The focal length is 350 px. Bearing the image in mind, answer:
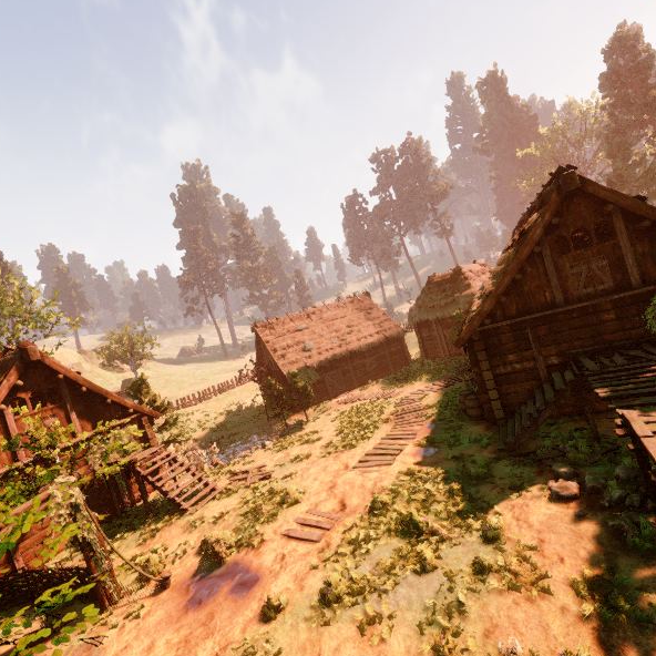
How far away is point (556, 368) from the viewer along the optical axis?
12376mm

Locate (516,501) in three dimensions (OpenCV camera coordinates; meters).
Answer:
(4.36, 4.01, 8.32)

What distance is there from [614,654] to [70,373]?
708 inches

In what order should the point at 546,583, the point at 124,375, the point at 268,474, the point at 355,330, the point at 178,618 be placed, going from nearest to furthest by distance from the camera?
the point at 546,583
the point at 178,618
the point at 268,474
the point at 355,330
the point at 124,375

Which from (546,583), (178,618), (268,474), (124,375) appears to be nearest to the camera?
(546,583)

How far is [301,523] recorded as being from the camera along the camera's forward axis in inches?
406

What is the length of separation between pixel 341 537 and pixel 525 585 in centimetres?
434

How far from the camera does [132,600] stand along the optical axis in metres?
9.33

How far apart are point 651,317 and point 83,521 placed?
1724 cm

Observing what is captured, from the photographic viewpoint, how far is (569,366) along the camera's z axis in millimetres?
11257

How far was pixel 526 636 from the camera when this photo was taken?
5530 millimetres

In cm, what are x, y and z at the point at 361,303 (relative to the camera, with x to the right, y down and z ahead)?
(338, -249, 3579)

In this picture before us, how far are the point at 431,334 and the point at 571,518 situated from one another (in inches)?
869

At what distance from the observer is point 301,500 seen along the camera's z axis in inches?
461

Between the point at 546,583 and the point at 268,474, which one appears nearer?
the point at 546,583

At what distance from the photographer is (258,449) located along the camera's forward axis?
68.3ft

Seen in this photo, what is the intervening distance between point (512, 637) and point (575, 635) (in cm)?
104

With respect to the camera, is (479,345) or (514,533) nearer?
(514,533)

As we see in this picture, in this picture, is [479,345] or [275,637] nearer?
[275,637]

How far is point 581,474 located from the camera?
8380mm

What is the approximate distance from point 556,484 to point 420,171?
80951 mm

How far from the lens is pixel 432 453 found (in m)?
12.7

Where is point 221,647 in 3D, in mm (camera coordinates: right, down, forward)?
(-2105, 6284, 6954)
